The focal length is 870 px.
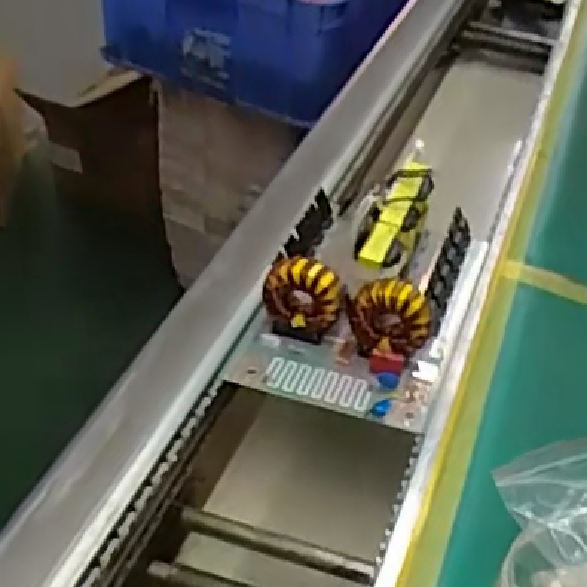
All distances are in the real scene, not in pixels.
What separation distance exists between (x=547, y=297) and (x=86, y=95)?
1.556 metres

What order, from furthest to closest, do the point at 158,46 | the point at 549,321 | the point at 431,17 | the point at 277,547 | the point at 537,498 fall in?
the point at 158,46 → the point at 431,17 → the point at 549,321 → the point at 277,547 → the point at 537,498

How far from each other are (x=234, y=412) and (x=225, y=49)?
35.76 inches

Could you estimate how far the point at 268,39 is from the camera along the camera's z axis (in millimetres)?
1322

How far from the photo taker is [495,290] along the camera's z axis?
613mm

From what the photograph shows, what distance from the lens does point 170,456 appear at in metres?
0.485

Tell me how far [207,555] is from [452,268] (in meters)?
0.268

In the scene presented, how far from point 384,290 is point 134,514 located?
200 millimetres

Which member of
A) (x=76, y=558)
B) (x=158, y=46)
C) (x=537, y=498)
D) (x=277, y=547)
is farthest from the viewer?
(x=158, y=46)

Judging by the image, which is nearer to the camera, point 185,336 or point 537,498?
point 537,498

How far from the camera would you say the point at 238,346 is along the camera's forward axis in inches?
21.69

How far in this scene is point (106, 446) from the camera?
475 millimetres

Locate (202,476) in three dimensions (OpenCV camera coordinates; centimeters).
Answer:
(-6.4, 12.9, 60.9)

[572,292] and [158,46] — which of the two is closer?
[572,292]

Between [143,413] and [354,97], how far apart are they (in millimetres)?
446

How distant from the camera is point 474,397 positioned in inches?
20.14

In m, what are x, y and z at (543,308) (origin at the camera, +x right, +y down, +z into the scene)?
(0.177, 0.011, 0.607)

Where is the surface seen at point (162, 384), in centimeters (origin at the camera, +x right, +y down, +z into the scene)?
(-7.6, 5.4, 51.3)

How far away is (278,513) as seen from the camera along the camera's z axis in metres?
0.635

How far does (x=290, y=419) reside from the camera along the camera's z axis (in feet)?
2.111

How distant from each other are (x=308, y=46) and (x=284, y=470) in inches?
32.68

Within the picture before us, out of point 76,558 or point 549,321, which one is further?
point 549,321

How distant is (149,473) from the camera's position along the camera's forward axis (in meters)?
0.470
